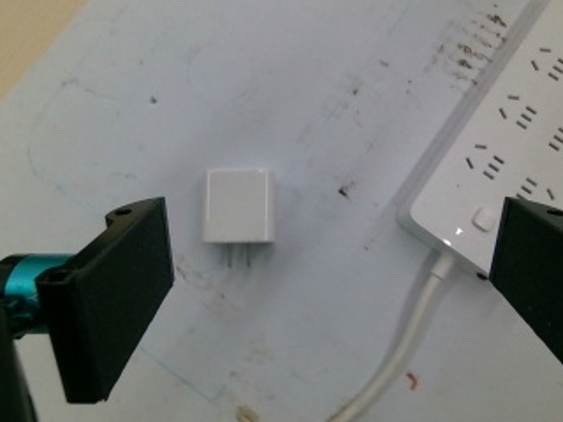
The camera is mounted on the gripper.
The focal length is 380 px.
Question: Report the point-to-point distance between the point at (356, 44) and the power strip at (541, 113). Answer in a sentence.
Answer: Measured in 3D, the distance from the point at (356, 44) to the power strip at (541, 113) is 13.7cm.

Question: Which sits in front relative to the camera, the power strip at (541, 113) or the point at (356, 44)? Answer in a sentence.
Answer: Between the power strip at (541, 113) and the point at (356, 44), the lens is nearest to the power strip at (541, 113).

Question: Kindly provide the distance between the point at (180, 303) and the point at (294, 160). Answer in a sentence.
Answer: The distance separating the point at (180, 303) and the point at (294, 160) is roughly 12.7cm.

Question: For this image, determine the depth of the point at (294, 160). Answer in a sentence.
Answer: In this image, the depth of the point at (294, 160) is roughly 27.6cm.

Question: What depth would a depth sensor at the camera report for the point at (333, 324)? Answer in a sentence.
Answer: From the viewpoint of this photo, the point at (333, 324) is 25.9cm away.

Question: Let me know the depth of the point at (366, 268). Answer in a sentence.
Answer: The point at (366, 268) appears at a camera distance of 26.3cm.

